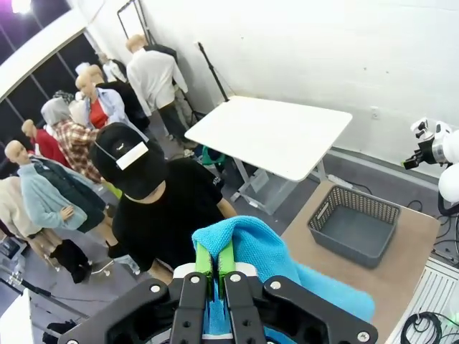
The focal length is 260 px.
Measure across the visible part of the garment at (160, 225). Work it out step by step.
True span ≈ 43.5 cm
Opposite edges: (126, 252), (214, 185)
Apparent span = √((214 - 126)² + (252 - 185)²) = 111 px
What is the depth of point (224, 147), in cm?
169.5
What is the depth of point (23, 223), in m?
2.09
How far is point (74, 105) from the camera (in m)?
2.10
